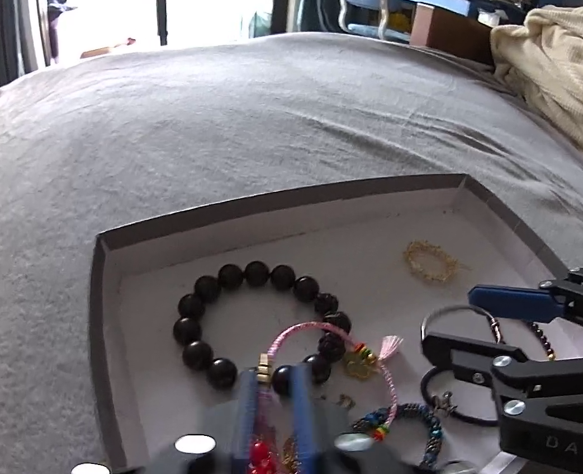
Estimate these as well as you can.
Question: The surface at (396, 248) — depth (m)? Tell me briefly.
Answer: Roughly 0.236 m from the viewpoint.

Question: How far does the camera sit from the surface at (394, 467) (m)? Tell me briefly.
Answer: Roughly 0.059 m.

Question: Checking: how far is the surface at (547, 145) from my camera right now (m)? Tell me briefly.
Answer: Approximately 0.616 m.

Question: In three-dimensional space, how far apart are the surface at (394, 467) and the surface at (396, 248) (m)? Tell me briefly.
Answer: Around 0.188 m, point to point.

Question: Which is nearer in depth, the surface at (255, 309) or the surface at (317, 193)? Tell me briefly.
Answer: The surface at (255, 309) sits closer.

